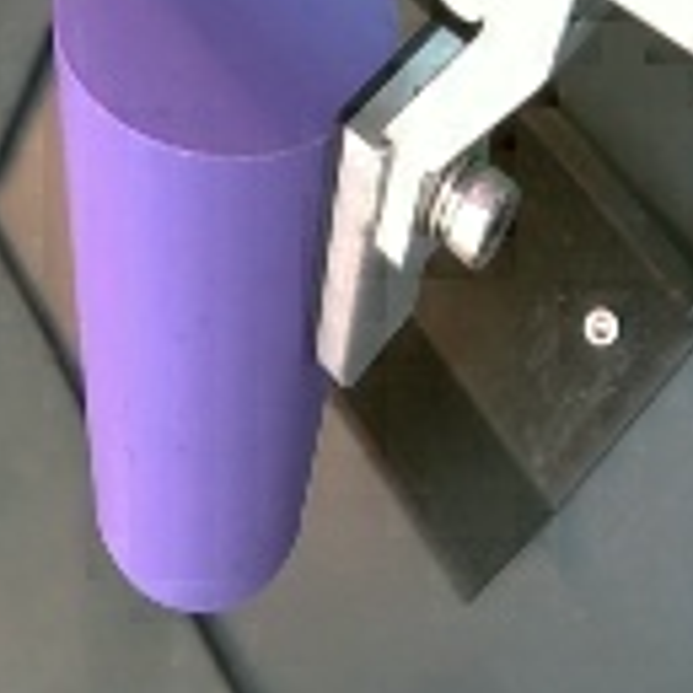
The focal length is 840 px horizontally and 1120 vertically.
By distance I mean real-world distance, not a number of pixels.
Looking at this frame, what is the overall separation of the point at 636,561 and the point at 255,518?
18.2 centimetres

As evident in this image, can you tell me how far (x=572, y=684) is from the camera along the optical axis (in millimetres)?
309

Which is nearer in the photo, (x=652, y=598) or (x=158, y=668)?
(x=652, y=598)

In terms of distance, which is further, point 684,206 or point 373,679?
point 373,679

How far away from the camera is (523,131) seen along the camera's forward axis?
30.3 centimetres

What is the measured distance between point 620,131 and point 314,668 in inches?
7.74

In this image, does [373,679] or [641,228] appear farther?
[373,679]

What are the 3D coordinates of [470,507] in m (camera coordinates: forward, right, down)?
(0.298, 0.041, 0.042)

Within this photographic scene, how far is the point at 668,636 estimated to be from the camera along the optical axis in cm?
29.4

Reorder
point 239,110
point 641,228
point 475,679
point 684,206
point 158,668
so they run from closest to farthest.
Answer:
point 239,110 < point 641,228 < point 684,206 < point 475,679 < point 158,668

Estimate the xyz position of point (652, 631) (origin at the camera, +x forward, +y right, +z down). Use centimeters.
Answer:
(29.7, 10.0, 7.1)

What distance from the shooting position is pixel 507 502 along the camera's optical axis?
30.1 centimetres

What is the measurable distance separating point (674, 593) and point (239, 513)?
0.191m

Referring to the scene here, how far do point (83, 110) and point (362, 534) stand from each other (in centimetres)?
25.6

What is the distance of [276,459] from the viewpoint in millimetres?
149

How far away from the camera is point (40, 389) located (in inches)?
16.12

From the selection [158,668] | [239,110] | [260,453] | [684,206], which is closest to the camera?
[239,110]

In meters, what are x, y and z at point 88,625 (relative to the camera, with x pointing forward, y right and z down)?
(0.369, -0.117, 0.096)

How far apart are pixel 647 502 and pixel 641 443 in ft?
0.048

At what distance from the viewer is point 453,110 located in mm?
101

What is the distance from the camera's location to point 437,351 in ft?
1.050

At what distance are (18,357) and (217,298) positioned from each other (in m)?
0.333

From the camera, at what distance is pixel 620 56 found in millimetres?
296
